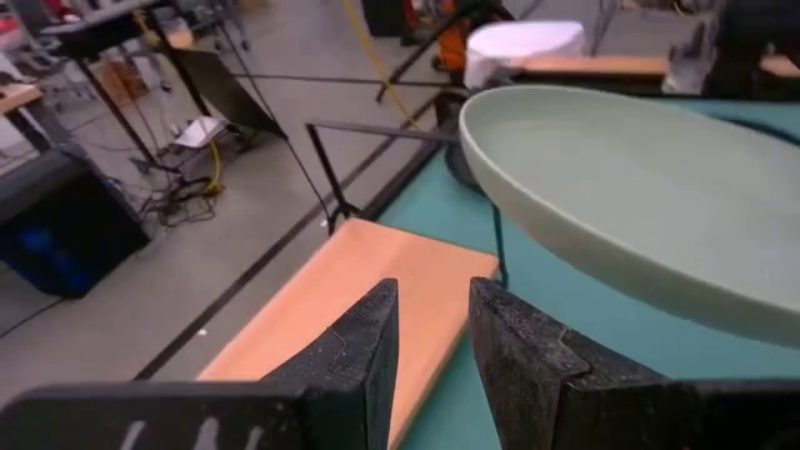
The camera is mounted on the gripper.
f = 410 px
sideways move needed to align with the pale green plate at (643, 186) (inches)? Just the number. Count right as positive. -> +4.5
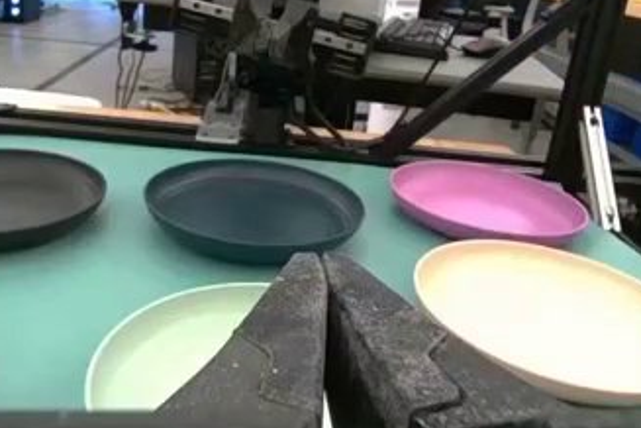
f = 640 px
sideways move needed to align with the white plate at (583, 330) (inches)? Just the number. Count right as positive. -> +8.5
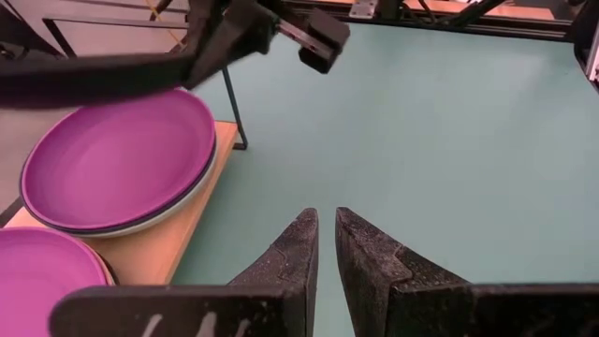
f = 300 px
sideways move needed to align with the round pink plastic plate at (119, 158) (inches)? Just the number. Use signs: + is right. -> -8.5
